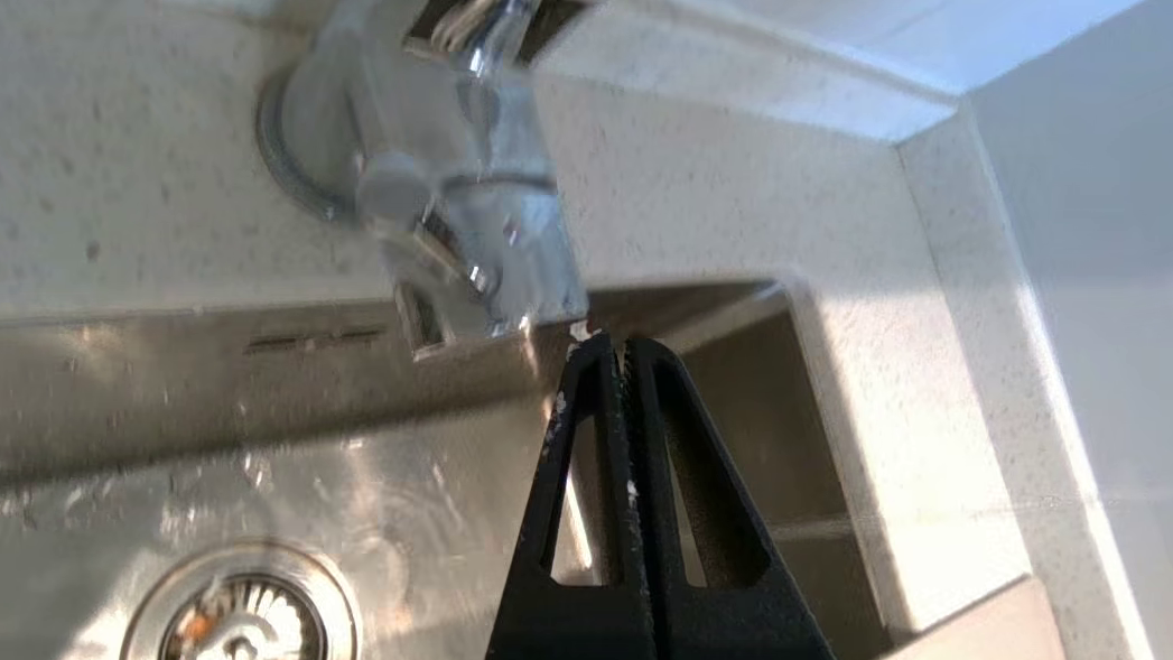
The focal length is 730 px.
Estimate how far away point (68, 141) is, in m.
0.191
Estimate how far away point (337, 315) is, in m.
0.240
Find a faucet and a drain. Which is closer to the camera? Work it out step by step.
Faucet: at (400, 135), depth ≈ 17.8 cm
Drain: at (240, 644), depth ≈ 38.6 cm
Comparison: 17.8 < 38.6
Closer: faucet
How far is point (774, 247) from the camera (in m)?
0.387
